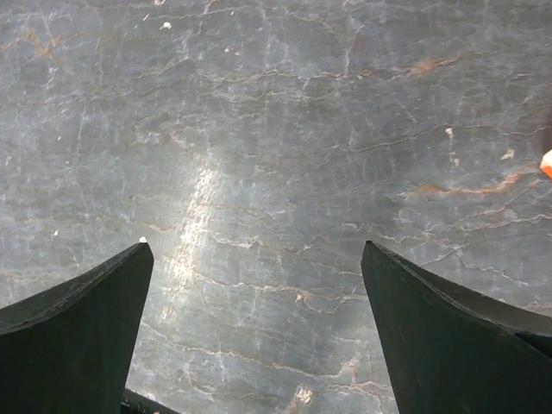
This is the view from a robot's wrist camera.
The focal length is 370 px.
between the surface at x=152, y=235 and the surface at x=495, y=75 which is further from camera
The surface at x=152, y=235.

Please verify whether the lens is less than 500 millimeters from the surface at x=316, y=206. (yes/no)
Yes.

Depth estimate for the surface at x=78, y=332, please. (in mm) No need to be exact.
~88 millimeters.

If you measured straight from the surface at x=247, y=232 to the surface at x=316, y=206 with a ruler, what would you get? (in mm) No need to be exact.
~67 millimeters.

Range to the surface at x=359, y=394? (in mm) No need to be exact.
~328 millimeters.

